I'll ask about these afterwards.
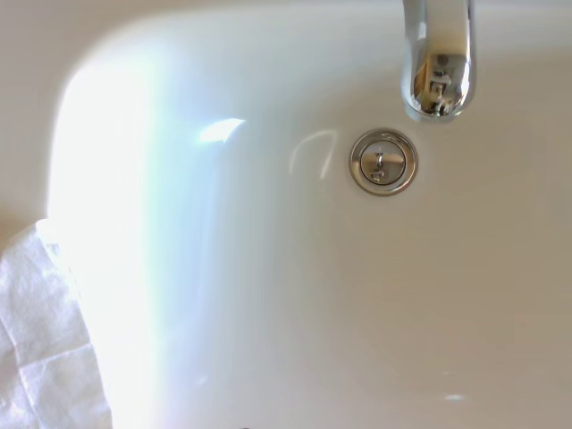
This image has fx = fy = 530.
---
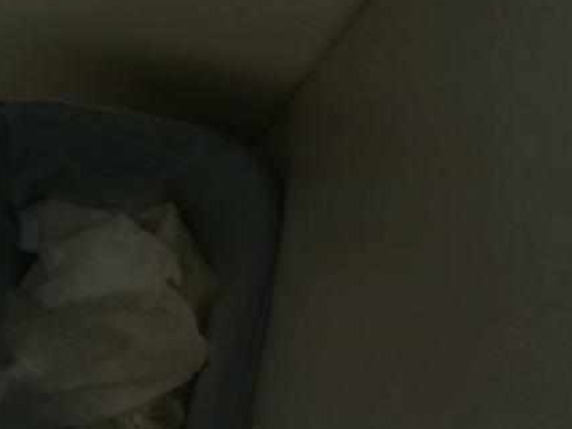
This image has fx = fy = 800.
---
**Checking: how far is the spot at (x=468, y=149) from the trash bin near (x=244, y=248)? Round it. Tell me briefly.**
approx 15 in

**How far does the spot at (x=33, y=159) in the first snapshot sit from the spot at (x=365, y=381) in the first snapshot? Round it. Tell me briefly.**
Just about 11 in.

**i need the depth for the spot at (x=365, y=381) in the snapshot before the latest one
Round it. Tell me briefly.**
Looks like 16 in.

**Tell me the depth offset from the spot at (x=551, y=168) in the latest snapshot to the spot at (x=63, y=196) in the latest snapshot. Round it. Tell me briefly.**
Around 19 in, I think.

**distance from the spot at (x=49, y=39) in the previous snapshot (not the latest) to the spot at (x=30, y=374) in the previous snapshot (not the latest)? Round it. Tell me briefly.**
Roughly 7 in in a straight line.

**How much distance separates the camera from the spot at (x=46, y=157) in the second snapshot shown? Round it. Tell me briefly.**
About 26 in.

